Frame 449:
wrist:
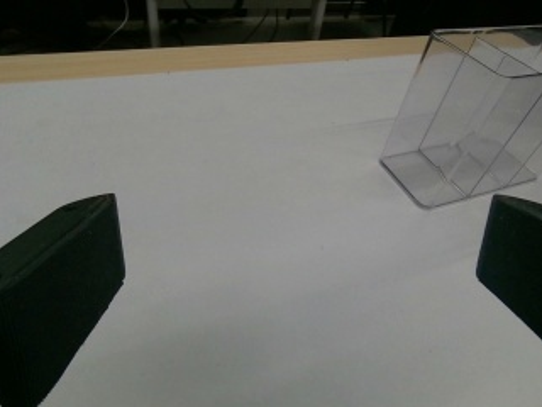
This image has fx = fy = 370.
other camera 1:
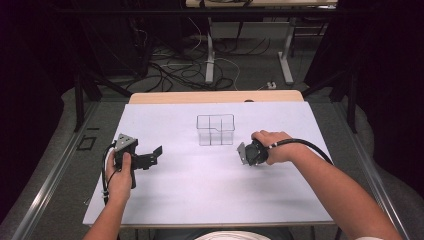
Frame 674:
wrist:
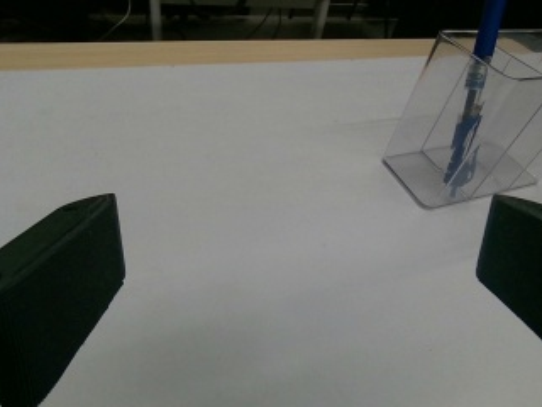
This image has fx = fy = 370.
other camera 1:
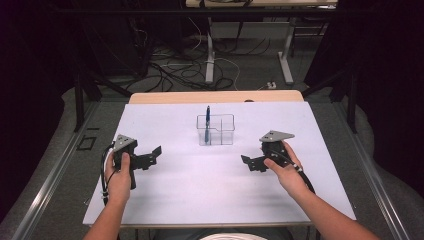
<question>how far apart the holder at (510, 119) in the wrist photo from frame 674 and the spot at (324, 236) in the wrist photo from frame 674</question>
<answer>0.129 meters</answer>
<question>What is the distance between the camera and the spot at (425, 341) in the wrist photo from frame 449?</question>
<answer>0.193 meters</answer>
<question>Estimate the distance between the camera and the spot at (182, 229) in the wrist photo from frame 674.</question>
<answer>0.221 meters</answer>
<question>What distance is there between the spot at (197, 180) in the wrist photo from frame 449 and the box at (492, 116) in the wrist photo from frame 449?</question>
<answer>0.187 meters</answer>
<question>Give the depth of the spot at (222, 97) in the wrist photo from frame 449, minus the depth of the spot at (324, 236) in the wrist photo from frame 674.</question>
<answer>0.101 meters</answer>
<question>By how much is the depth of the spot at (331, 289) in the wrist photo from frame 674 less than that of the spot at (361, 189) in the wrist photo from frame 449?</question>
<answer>0.063 meters</answer>
